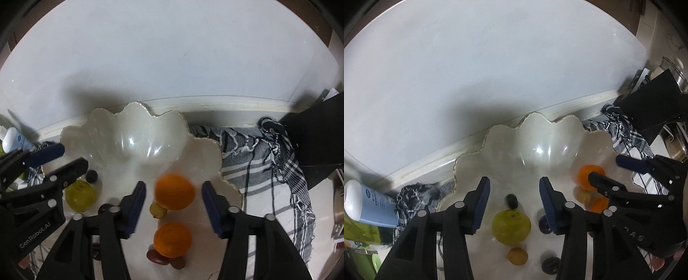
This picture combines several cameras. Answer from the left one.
1. Who's closer to the camera, the surface at [172, 75] or the scalloped bowl at pixel [120, 133]?
the surface at [172, 75]
2. The surface at [116, 229] vs the surface at [66, 108], which is nearer the lens?
the surface at [116, 229]
3. What depth would a depth sensor at the camera report for the surface at [120, 151] (cm)?
approximately 19 centimetres
4. Distance of the surface at [198, 62] relative to the scalloped bowl at pixel [120, 133] (cm)?
approximately 15 centimetres
5. Estimate depth: the surface at [100, 62]. Answer in cm.
approximately 12 centimetres
6. Find the depth of the surface at [173, 217]. Answer in cm.
approximately 16 centimetres
7. distance from camera to the surface at [198, 62] (cm)?
approximately 14 centimetres
